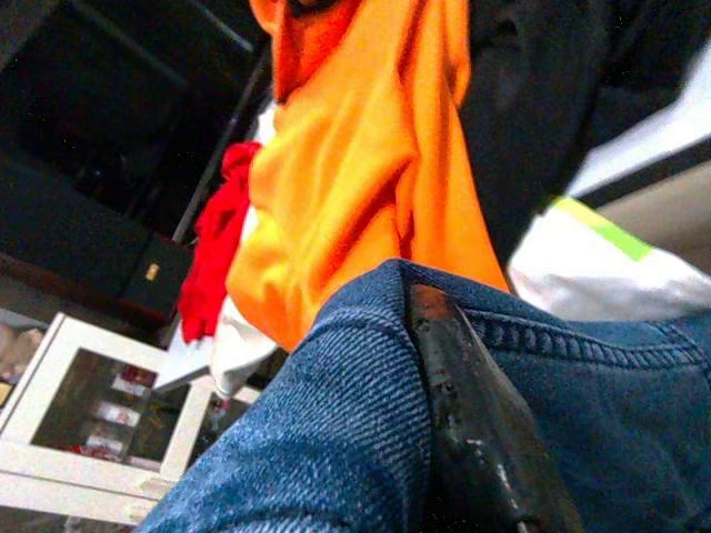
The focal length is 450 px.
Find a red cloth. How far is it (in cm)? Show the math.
Location: (220, 221)
Endpoints: (191, 340), (240, 143)
Apparent size = √((240 − 191)² + (340 − 143)²) = 203 px
Actual size ≈ 29.9 cm
Depth = focal length × actual size ÷ apparent size = 450 × 29.9 ÷ 203 = 66.3 cm
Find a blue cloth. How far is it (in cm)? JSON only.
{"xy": [327, 454], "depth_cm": 5.7}
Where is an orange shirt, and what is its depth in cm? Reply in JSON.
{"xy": [361, 182], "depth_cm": 23.4}
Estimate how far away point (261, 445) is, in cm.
6.1
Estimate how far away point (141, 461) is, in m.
1.172
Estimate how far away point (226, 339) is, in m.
0.488
